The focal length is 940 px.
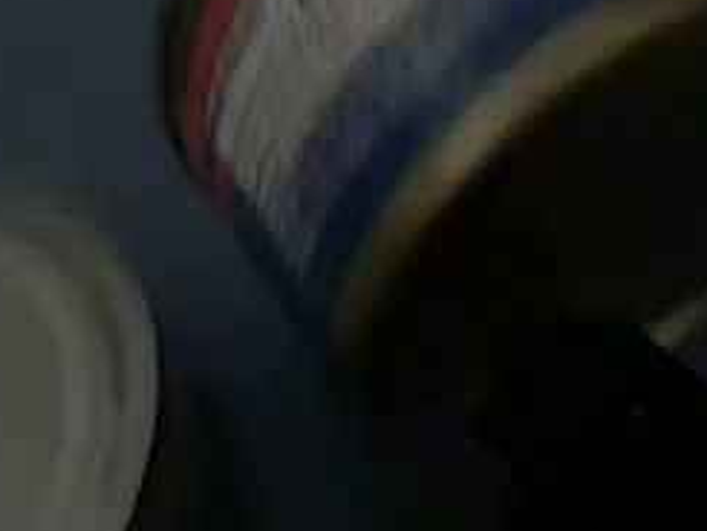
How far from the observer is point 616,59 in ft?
0.251

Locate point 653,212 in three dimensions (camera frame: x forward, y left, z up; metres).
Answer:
(0.101, -0.034, 0.006)

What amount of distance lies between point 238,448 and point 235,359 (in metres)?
0.015

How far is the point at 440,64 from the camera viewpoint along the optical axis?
0.263 feet

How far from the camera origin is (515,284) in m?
0.096

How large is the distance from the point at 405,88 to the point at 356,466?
0.231 ft

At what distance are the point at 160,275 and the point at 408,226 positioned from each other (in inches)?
3.49

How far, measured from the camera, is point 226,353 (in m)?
0.151

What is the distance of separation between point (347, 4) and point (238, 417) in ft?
0.251

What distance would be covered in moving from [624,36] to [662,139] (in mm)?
18

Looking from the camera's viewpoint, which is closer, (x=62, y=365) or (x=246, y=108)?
(x=246, y=108)

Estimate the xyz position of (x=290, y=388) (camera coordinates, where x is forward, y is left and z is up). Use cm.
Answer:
(14.6, 0.9, -1.8)

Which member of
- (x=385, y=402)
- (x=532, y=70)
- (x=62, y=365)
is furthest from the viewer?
(x=62, y=365)

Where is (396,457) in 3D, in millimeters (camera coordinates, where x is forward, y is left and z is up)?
(136, -7, -27)

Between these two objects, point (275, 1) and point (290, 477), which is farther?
point (290, 477)

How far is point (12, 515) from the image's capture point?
111 millimetres

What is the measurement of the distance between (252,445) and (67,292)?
3.5cm

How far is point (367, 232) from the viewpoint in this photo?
85 millimetres

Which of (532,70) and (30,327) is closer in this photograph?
(532,70)

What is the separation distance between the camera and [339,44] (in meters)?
0.086

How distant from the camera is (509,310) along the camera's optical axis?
99mm

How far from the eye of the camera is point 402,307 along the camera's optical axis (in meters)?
0.088

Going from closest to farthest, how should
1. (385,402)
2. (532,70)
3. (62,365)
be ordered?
(532,70)
(385,402)
(62,365)
